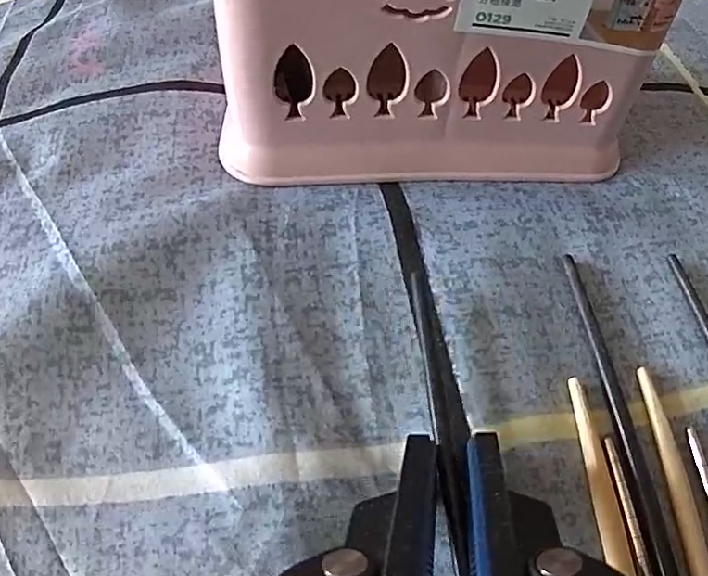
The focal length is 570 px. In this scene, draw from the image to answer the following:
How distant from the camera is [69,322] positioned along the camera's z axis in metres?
0.144

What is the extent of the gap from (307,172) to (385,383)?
77 millimetres

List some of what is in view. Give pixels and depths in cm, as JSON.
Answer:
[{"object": "blue checked cloth", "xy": [39, 315], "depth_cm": 14.5}, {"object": "black chopstick", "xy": [425, 356], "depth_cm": 14.3}]

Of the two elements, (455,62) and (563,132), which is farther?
(563,132)

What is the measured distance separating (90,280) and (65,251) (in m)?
0.016

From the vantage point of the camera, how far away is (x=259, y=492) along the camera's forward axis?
121 mm

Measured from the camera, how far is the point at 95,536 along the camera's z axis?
112mm

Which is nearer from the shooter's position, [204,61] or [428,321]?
[428,321]

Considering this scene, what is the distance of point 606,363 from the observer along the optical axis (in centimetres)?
14.0

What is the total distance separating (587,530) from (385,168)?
4.89 inches

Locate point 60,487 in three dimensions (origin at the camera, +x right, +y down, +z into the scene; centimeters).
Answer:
(-7.2, 4.6, 11.8)

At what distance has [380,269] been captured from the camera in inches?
6.25

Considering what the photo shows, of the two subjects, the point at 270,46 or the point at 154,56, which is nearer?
the point at 270,46

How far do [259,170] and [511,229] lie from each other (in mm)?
82

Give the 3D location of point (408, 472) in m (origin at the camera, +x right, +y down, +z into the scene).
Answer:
(0.009, 0.034, 0.102)

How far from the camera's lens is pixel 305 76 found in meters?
0.158

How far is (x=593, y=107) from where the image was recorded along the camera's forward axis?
0.171 m

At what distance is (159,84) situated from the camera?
0.685 ft
